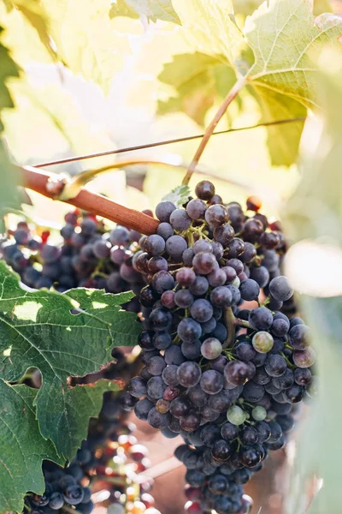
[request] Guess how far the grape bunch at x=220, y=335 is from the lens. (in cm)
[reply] Roughly 48.3 centimeters from the viewpoint.
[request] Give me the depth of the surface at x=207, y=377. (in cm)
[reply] It's 47.0 centimeters away.
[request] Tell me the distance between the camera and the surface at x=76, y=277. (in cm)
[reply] 59.7 centimeters or so.
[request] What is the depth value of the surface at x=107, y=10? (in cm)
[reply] Estimated at 55.3 centimeters.
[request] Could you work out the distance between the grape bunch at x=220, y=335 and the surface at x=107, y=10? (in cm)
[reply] It's about 23.3 centimeters.
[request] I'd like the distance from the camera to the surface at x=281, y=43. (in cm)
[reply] Estimated at 53.5 centimeters.
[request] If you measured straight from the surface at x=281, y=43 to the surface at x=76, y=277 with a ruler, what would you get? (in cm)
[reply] approx 21.7 centimeters
